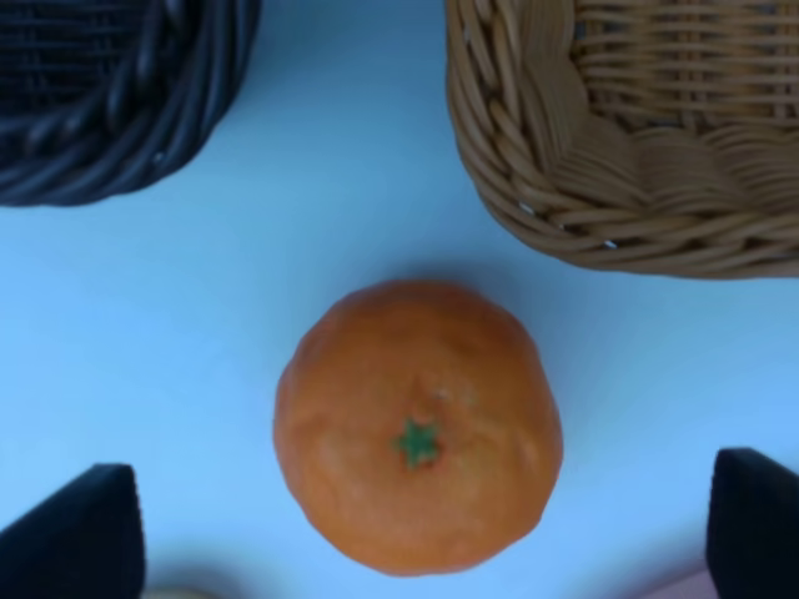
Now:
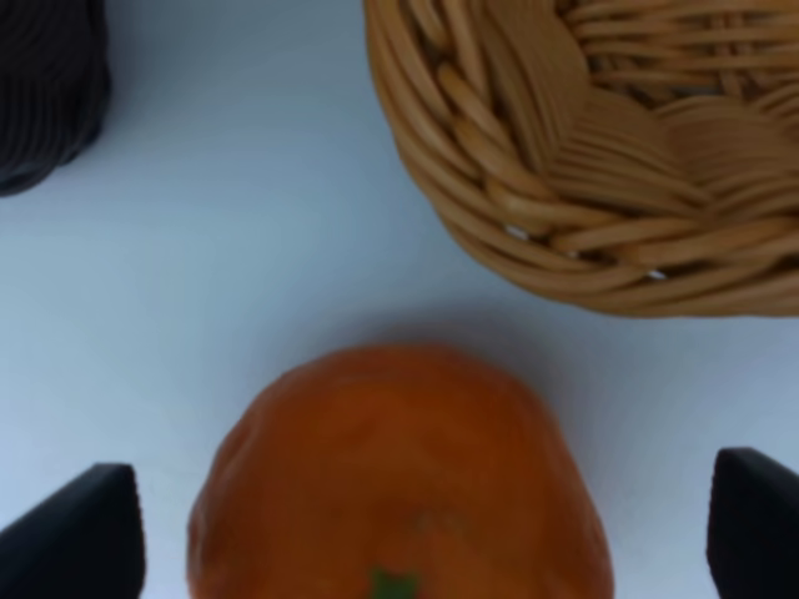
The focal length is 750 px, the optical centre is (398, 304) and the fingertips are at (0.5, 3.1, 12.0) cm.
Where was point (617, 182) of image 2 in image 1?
[595, 184]
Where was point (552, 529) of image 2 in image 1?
[524, 408]
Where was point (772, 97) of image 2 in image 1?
[716, 134]
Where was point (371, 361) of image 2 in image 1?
[416, 289]
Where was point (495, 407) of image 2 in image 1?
[498, 327]
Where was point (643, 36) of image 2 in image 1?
[631, 80]
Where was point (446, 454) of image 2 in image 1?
[461, 352]
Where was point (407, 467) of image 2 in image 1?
[434, 357]
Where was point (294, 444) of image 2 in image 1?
[356, 335]
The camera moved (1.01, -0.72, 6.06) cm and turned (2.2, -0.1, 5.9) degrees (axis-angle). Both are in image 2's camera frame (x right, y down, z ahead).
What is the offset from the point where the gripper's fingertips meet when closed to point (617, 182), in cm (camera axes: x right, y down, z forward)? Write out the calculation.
Same point in image 1: (595, 184)
Lens distortion: small
Without the rotation = (595, 184) rotated by (-2.2, 0.1, -5.9) degrees = (583, 194)
Shift in x = 583 − 617 = -34 px
Pixels from centre = 583 − 398 = 185 px
Depth = (focal length × move right − pixels from centre × move ahead) ÷ shift = (750 × 1.01 − 185 × 6.06) ÷ (-34) = (757.5 − 1121.1) ÷ (-34) = -363.6 ÷ (-34) = 10.7 cm
Right of the camera = (x − centre x) × depth ÷ focal length = (617 − 398) × 10.7 ÷ 750 = 3.1 cm
Down from the camera = (y − centre y) × depth ÷ focal length = (182 − 304) × 10.7 ÷ 750 = -1.7 cm
Offset = (right, down, depth) − fingertips = (3.1, -1.7, 10.7) − (0.5, 3.1, 12.0) = (2.6, -4.8, -1.3) cm
If I closed now, would that point be between the fingertips? no
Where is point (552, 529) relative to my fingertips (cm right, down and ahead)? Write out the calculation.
Same point in image 1: (524, 408)
Lens distortion: small
Without the rotation = (524, 408) rotated by (-2.2, 0.1, -5.9) degrees = (538, 424)
Shift in y = 424 − 529 = -105 px
Pixels from centre = 424 − 304 = 120 px
Depth = (focal length × move down − pixels from centre × move ahead) ÷ shift = (750 × (-0.72) − 120 × 6.06) ÷ (-105) = (-540 − 727.2) ÷ (-105) = -1267.2 ÷ (-105) = 12.1 cm
Right of the camera = (x − centre x) × depth ÷ focal length = (552 − 398) × 12.1 ÷ 750 = 2.5 cm
Down from the camera = (y − centre y) × depth ÷ focal length = (529 − 304) × 12.1 ÷ 750 = 3.6 cm
Offset = (right, down, depth) − fingertips = (2.5, 3.6, 12.1) − (0.5, 3.1, 12.0) = (2.0, 0.5, 0.1) cm
If I closed now, would that point be between the fingertips? yes
